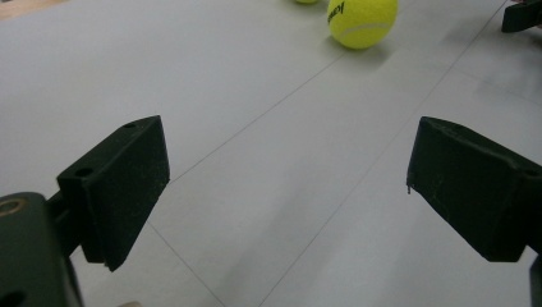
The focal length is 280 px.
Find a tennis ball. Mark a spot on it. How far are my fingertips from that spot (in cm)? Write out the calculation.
Where the fingertips would meet: at (282, 141), depth: about 10.8 cm
Tennis ball: at (359, 18), depth: about 25.3 cm
Forward = object depth - fingertip depth = 25.3 - 10.8 = 14.5 cm
Right of the fingertips: about 7.7 cm
Down from the fingertips: about -11.9 cm
Total distance = sqrt(forward^2 + right^2 + down^2) = sqrt(14.5^2 + 7.7^2 + (-11.9)^2) = 20.3 cm
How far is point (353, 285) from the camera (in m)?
0.147
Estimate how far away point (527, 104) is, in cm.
25.4
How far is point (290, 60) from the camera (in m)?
0.275
